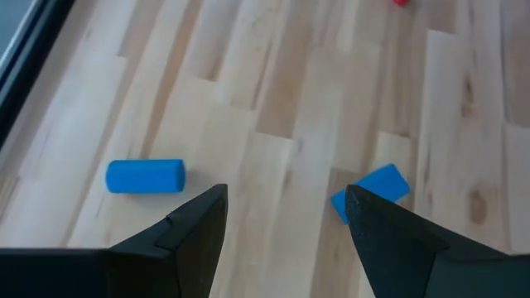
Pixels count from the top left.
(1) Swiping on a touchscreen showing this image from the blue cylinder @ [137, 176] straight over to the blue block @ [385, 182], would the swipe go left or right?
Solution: Right.
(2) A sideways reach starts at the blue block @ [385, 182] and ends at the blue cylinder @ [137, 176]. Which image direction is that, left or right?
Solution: Left.
